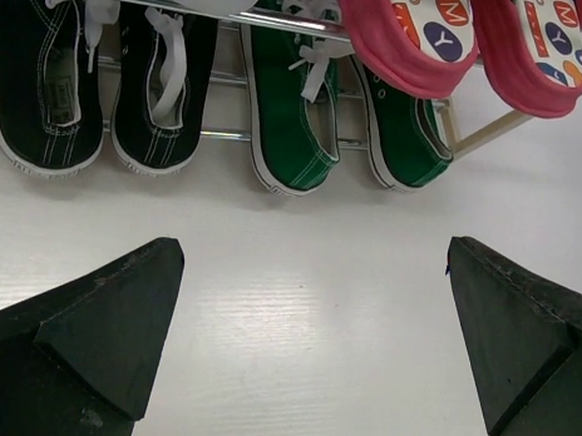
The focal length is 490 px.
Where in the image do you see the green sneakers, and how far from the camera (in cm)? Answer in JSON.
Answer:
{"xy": [305, 110], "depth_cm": 39.1}

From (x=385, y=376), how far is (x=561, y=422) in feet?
1.292

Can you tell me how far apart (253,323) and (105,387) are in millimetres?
318

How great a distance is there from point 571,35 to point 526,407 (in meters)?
0.326

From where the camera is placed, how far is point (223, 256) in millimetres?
425

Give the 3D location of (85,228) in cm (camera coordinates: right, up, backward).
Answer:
(-15.6, -0.8, -39.0)

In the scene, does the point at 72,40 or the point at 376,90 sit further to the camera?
the point at 376,90

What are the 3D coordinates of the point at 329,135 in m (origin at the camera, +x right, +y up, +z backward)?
(0.031, 0.066, -0.392)

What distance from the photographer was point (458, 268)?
0.140 meters

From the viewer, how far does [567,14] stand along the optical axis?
33.0 cm

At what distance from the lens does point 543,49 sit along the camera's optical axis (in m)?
0.305

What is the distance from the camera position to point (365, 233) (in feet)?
1.592

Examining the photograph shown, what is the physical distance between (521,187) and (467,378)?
253 mm

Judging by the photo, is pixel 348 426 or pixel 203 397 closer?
pixel 203 397

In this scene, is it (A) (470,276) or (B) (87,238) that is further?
(B) (87,238)

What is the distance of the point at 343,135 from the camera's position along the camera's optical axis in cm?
49.5

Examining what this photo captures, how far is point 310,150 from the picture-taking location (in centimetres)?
37.8

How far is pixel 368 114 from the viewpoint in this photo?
48.0cm
